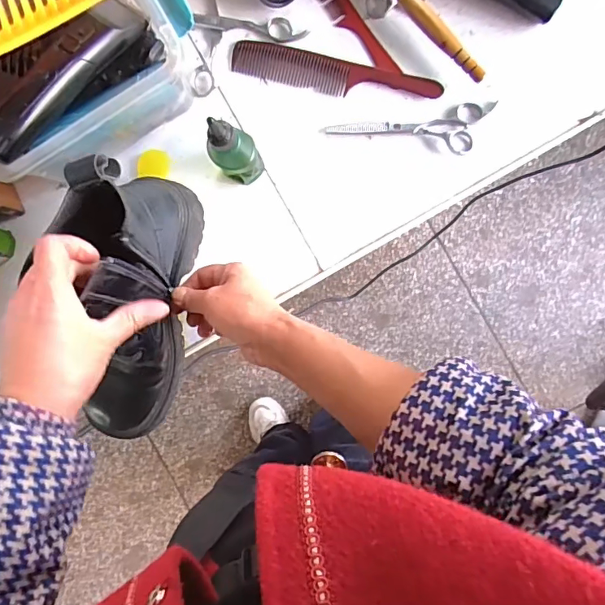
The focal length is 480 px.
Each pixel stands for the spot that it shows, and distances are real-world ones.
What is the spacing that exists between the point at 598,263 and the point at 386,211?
3.408ft

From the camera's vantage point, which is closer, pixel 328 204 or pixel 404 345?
pixel 328 204

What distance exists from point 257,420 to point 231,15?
932 millimetres

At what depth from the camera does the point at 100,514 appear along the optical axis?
4.249ft

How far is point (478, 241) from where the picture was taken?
1239mm

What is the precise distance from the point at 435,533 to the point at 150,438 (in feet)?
4.019

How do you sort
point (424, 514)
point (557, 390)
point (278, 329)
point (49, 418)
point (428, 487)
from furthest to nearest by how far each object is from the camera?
point (557, 390), point (278, 329), point (49, 418), point (428, 487), point (424, 514)

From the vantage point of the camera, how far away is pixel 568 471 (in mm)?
226

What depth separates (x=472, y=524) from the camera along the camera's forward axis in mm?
158

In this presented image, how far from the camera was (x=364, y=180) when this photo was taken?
480mm

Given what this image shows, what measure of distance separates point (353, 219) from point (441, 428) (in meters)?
0.263

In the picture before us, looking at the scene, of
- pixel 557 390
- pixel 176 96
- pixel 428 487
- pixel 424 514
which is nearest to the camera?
pixel 424 514

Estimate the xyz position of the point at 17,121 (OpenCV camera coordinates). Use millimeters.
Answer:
(-228, -145, 380)

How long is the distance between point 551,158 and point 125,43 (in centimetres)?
115.6

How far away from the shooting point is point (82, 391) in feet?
1.010

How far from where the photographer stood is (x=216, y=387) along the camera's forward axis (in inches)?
49.63

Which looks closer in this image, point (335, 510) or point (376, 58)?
point (335, 510)

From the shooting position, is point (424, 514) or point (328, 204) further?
point (328, 204)

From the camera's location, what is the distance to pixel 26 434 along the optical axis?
0.878 feet

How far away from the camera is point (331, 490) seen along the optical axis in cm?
18.4

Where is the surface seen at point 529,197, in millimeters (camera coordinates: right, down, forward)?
(595, -276, 1245)

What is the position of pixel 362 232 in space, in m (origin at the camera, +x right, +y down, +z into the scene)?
(0.060, -0.070, 0.474)

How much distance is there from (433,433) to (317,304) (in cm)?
97.7
